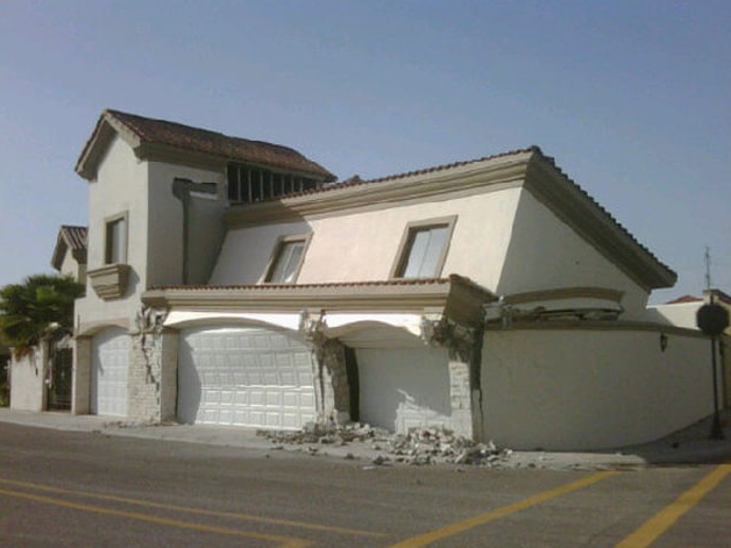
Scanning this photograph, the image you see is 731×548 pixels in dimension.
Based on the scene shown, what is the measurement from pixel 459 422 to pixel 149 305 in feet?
32.1

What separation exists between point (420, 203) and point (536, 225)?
9.10 feet

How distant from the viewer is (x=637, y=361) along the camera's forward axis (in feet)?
55.8

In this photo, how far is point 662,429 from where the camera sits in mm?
17775

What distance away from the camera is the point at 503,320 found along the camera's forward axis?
15406 millimetres

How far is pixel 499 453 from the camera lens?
14.4 meters

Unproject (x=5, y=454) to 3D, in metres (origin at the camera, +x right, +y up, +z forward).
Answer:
(-6.54, -3.27, 14.57)

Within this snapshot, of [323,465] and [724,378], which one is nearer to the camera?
[323,465]

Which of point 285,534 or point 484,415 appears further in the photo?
point 484,415

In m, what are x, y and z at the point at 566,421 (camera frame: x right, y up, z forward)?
(3.88, -2.85, 15.48)

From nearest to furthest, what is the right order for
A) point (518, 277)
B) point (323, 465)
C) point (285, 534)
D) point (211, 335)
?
point (285, 534), point (323, 465), point (518, 277), point (211, 335)

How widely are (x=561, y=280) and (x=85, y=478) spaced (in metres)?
11.2

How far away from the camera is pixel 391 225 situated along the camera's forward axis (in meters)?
19.0

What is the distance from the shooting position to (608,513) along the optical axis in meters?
8.86

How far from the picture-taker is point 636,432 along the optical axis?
1667 cm

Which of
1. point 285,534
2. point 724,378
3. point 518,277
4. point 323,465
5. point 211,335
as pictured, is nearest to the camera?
point 285,534

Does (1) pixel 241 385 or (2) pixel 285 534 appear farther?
(1) pixel 241 385

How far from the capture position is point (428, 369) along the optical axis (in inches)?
636

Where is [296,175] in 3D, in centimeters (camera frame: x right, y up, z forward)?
(-223, 318, 2581)

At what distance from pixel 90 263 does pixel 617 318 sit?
48.8ft

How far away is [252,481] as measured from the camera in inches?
446

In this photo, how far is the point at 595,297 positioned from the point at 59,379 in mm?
17176

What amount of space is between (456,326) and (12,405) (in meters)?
19.1
